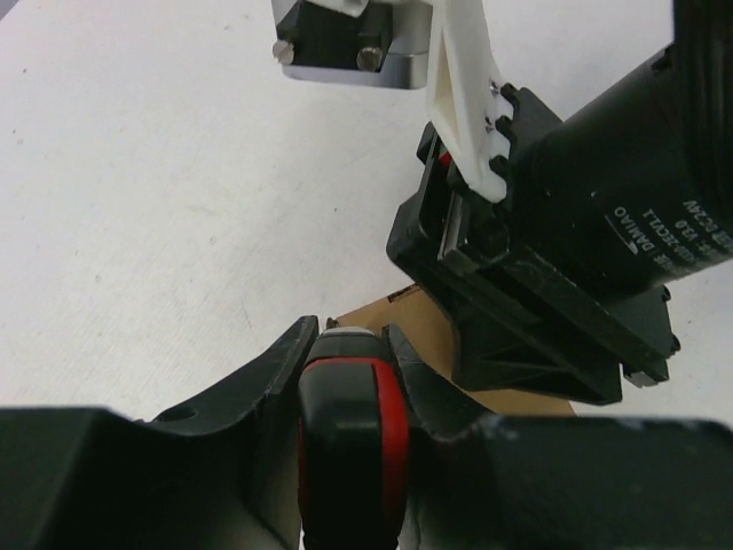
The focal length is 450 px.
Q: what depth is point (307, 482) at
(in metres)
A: Measured from the camera, point (307, 482) is 0.075 m away.
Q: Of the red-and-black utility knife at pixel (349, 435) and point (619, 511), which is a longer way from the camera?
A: Given the red-and-black utility knife at pixel (349, 435) and point (619, 511), the farther one from the lens is the red-and-black utility knife at pixel (349, 435).
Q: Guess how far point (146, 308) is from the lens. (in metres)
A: The camera depth at point (146, 308) is 0.302 m.
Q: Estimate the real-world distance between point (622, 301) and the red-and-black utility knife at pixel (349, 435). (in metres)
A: The vector from point (622, 301) to the red-and-black utility knife at pixel (349, 435) has a length of 0.112 m.
